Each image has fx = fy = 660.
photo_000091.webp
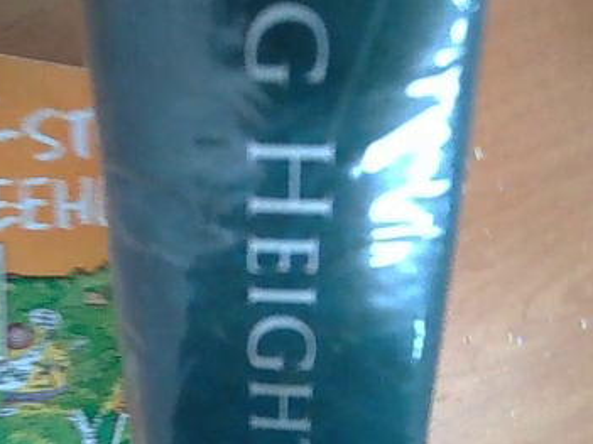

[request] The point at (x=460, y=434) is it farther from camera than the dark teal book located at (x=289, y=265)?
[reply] yes
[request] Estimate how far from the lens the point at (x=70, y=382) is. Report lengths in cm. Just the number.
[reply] 21.2
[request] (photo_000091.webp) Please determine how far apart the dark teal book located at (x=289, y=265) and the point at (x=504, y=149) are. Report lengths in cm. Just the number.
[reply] 25.5
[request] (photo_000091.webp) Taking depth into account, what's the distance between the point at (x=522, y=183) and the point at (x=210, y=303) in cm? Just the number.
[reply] 26.1
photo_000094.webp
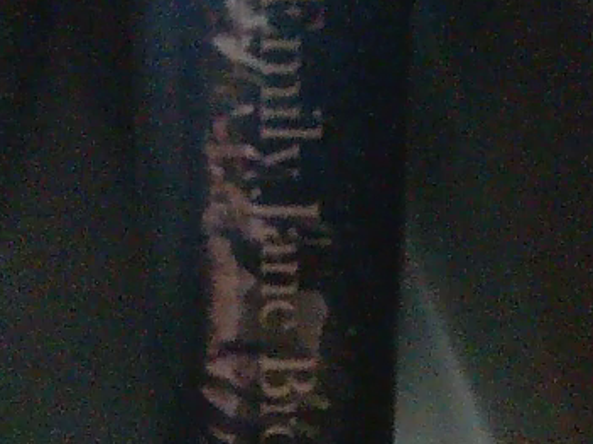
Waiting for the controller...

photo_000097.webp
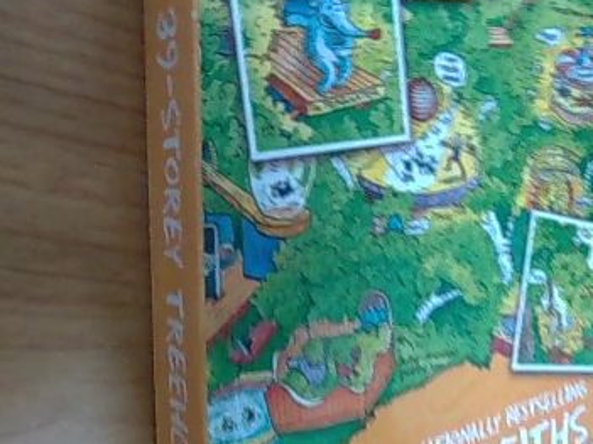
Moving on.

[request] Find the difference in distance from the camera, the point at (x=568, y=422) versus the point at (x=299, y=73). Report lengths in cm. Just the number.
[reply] 5.0
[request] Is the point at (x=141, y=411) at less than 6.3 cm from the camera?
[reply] no
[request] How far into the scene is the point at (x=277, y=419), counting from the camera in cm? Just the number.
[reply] 11.5
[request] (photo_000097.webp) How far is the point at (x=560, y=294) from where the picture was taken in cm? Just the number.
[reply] 16.3
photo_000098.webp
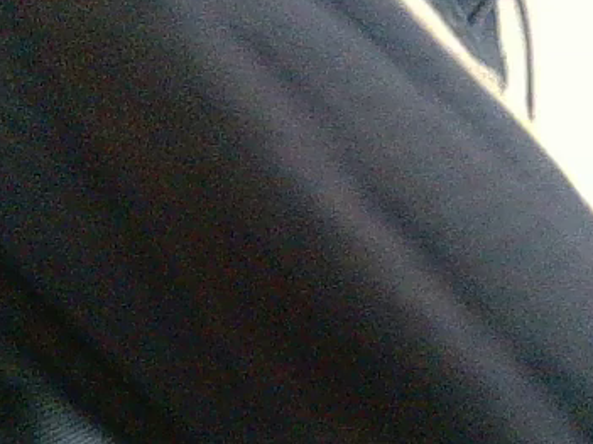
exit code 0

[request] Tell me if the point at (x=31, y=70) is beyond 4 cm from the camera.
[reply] yes
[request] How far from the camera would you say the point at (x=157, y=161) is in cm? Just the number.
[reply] 8.0
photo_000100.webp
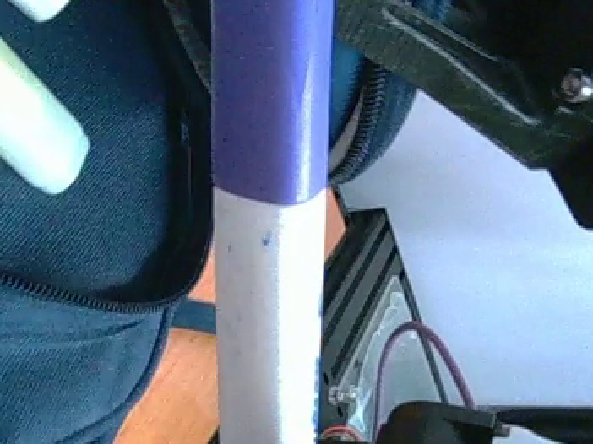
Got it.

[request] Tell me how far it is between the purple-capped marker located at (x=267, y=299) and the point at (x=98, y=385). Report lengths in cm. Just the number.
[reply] 13.1
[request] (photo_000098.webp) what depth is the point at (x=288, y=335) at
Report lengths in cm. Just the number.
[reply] 8.0
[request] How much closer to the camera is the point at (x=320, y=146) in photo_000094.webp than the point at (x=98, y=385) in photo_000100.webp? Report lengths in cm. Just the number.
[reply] 13.4
